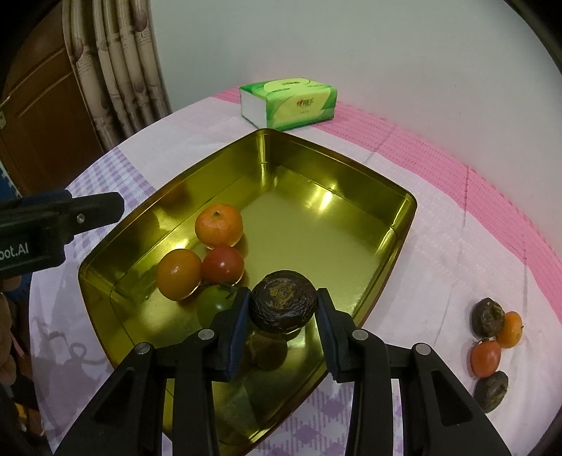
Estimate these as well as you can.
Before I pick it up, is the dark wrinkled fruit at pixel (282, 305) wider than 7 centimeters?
no

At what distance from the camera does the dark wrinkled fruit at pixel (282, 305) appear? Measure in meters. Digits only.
0.100

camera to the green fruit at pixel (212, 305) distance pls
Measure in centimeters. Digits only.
12.5

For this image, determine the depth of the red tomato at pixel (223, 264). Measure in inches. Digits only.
5.7

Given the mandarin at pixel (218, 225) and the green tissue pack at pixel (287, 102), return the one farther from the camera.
green tissue pack

